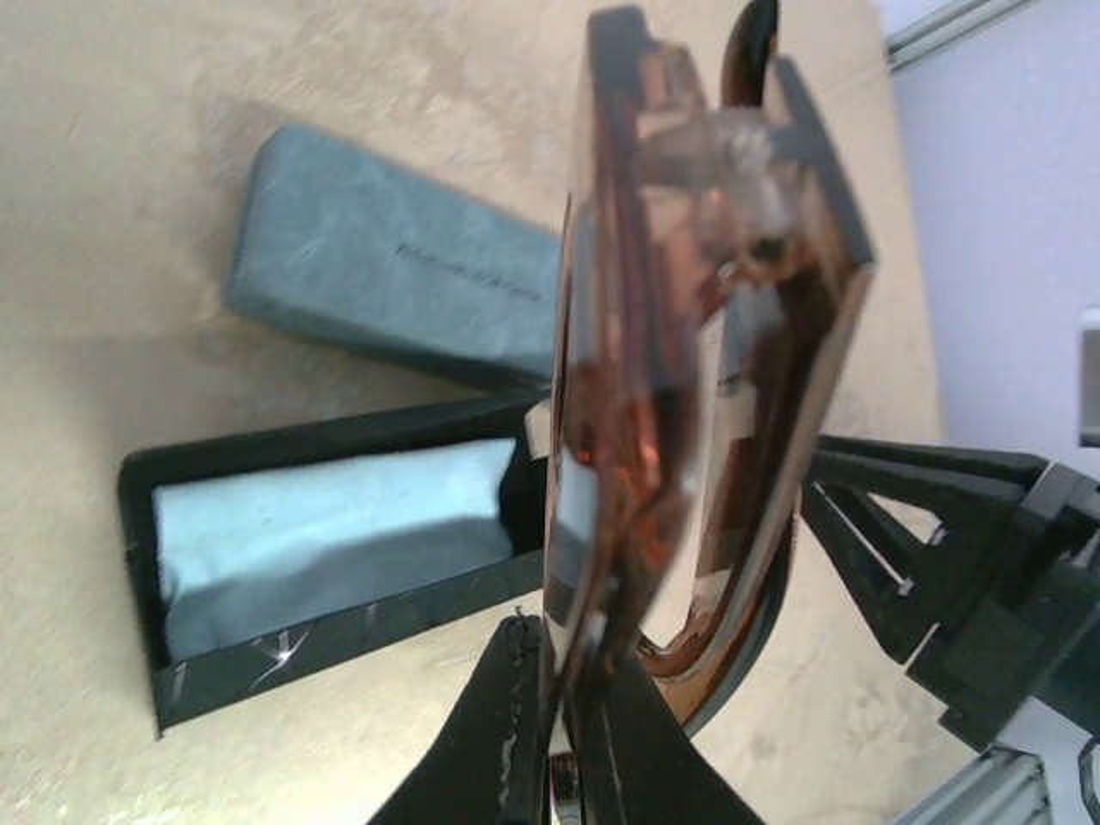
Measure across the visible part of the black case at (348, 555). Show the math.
Actual size ≈ 7.9 cm
Opposite edges: (327, 422), (364, 653)
Size in pixels = √((364 - 327)² + (653 - 422)²) = 234 px
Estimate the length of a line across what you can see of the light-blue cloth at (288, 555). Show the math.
Actual size ≈ 12.6 cm
Opposite edges: (160, 575), (499, 523)
Size in pixels = √((499 - 160)² + (575 - 523)²) = 343 px
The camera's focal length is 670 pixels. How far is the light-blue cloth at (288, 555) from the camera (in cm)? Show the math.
Distance = focal length · actual size / size in pixels = 670 · 12.6 / 343 = 24.6 cm
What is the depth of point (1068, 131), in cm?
60.9
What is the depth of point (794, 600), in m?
0.43
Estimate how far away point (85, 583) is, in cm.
20.0
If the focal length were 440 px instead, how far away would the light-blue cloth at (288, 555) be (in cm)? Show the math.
Distance = focal length · actual size / size in pixels = 440 · 12.6 / 343 = 16.2 cm
